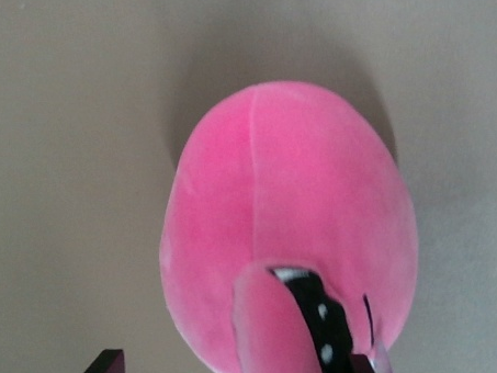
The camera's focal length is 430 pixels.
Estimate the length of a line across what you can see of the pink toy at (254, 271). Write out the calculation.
Real size: about 11.6 cm
Edges: (160, 248), (408, 310)
Size in pixels = sqrt((408 - 160)^2 + (310 - 248)^2) = 256 px
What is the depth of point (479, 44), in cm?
21.8
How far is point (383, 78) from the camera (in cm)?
23.8
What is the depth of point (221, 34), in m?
0.250
